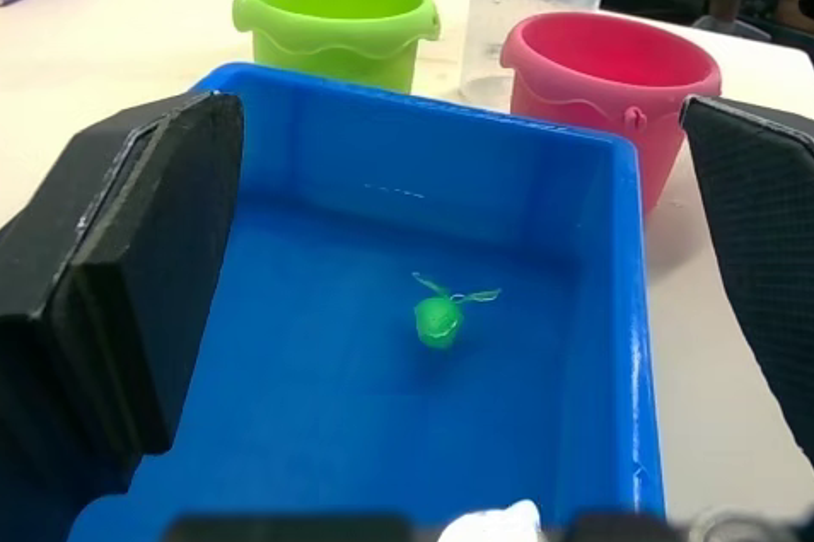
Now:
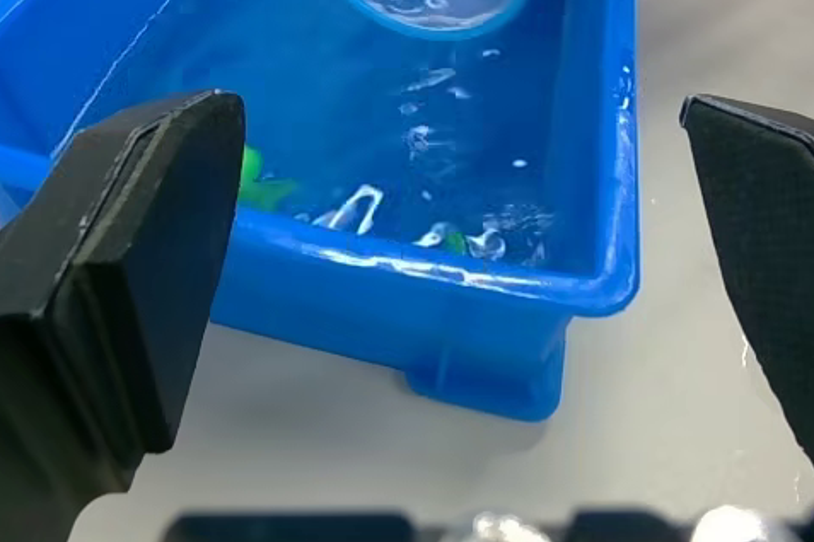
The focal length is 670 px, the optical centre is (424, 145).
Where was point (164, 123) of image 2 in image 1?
on the gripper
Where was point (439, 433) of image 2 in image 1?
out of view
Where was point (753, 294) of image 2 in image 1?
on the gripper
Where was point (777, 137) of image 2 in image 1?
on the gripper
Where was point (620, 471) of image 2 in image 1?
out of view
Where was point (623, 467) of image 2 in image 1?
out of view
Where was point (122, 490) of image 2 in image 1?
on the gripper
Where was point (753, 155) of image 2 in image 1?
on the gripper
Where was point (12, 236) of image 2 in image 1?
on the gripper
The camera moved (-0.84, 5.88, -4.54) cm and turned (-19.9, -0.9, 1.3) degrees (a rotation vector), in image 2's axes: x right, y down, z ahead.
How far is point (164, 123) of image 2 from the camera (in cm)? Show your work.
Same point in image 1: it moves with the camera, so can't triangulate
Estimated depth ≈ 7.3 cm
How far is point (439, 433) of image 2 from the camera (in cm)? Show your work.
Same point in image 1: out of view, so can't triangulate
Estimated depth ≈ 18.7 cm
